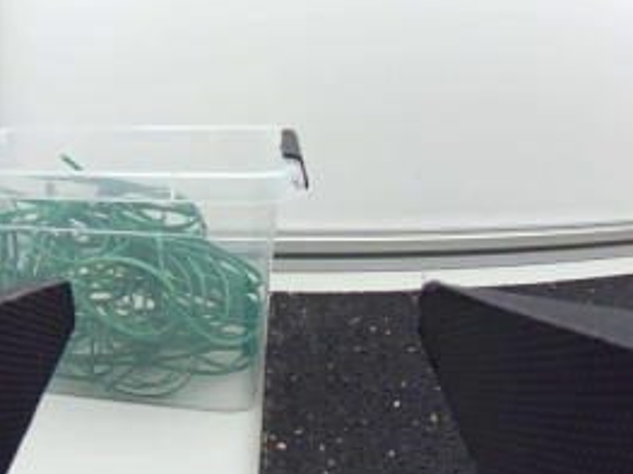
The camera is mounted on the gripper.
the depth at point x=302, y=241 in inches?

Around 24.1 inches.

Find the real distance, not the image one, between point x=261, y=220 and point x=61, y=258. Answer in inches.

Somewhere around 5.1 inches.

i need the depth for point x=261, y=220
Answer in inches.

It's 12.2 inches away.

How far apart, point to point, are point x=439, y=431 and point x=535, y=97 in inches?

17.7 inches or so.

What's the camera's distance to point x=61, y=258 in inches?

Estimated at 12.5 inches.

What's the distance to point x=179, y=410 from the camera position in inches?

Its depth is about 14.4 inches.

